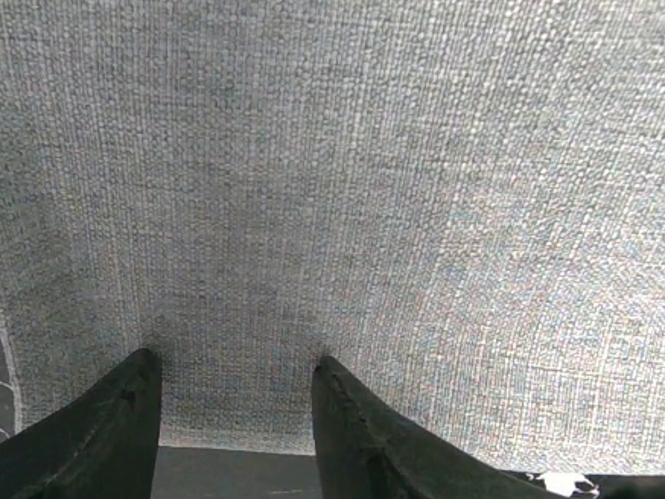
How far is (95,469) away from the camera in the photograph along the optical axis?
0.264 ft

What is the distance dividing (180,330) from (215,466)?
0.051m

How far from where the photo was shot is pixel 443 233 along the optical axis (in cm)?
12.9

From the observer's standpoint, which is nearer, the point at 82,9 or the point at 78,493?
the point at 78,493

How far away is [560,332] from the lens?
0.146 m

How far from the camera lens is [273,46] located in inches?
4.14

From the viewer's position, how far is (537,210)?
0.127 meters

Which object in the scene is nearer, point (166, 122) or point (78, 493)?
point (78, 493)

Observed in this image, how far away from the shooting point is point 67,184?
4.60 inches

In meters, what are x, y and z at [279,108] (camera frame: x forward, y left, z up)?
(0.112, 0.009, 0.023)

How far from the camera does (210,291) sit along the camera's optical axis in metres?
0.134

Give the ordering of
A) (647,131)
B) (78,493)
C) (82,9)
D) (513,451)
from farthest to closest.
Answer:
1. (513,451)
2. (647,131)
3. (82,9)
4. (78,493)

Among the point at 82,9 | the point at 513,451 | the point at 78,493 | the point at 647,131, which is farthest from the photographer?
the point at 513,451

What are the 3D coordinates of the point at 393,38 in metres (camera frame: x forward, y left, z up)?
(0.106, -0.009, 0.033)

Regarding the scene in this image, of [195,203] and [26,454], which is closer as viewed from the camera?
[26,454]

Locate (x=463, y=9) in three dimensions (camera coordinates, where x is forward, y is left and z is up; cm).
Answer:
(10.4, -1.9, 3.6)

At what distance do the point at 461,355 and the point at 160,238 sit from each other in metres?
0.070

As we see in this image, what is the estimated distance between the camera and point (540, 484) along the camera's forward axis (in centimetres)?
17.8

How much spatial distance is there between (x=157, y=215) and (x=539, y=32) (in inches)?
2.81

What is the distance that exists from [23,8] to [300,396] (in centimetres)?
10.0

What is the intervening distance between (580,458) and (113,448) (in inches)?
4.97

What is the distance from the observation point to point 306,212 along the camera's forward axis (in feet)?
0.408
